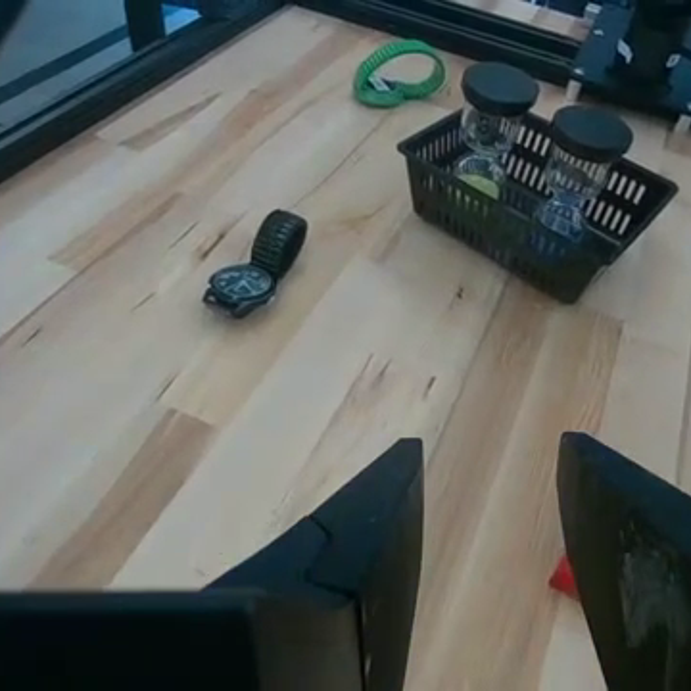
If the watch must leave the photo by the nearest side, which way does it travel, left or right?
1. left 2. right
1.
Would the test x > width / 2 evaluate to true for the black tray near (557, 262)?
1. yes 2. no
1.
